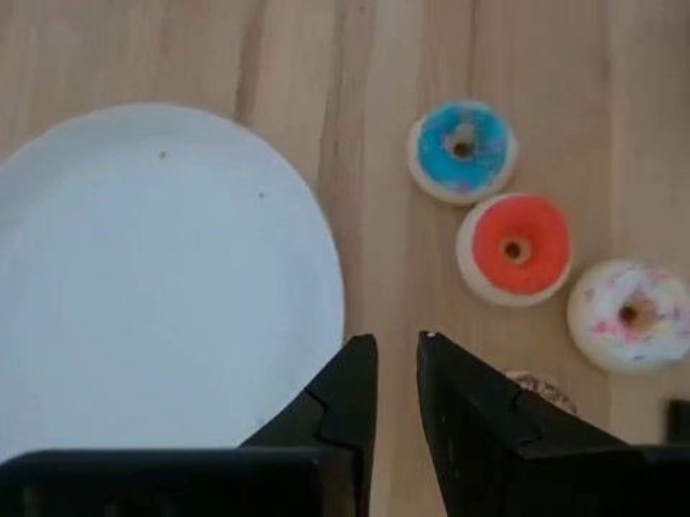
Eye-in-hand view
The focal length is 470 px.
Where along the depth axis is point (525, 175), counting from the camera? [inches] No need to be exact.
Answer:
9 in or so.
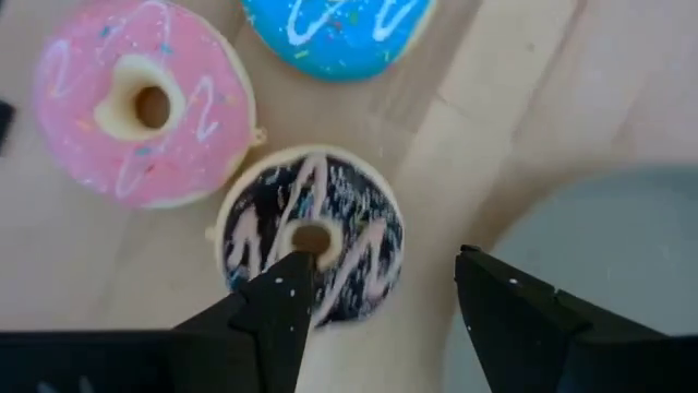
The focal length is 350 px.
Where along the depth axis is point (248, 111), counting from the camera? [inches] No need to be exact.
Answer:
6 in or so.
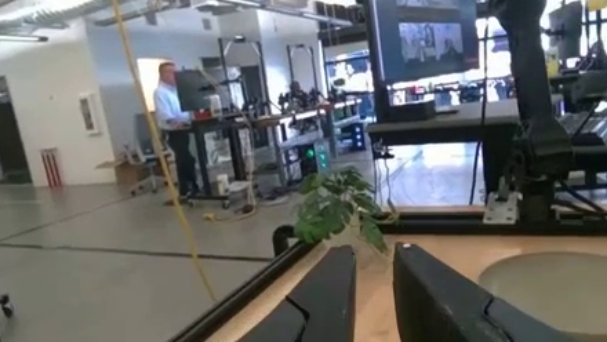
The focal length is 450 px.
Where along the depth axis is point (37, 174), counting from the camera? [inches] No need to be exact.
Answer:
235 in or so.
